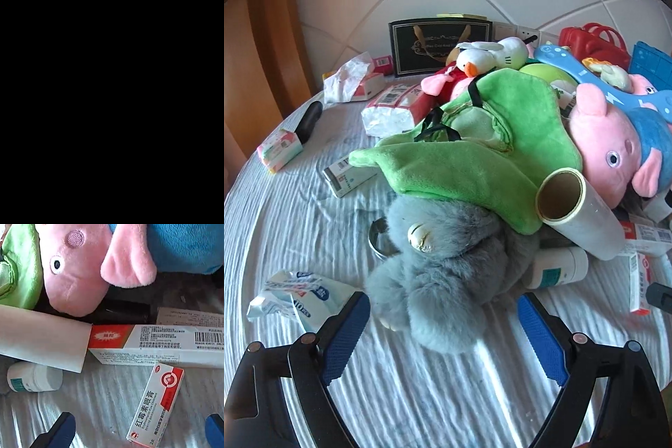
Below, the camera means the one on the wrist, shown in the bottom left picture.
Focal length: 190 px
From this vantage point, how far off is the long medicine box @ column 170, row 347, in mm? roughly 139 mm
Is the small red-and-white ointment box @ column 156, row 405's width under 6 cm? yep
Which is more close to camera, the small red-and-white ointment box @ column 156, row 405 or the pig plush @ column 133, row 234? the pig plush
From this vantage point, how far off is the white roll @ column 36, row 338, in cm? roughly 13.3 cm
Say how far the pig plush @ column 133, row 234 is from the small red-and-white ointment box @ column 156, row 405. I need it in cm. roughly 12.8 cm
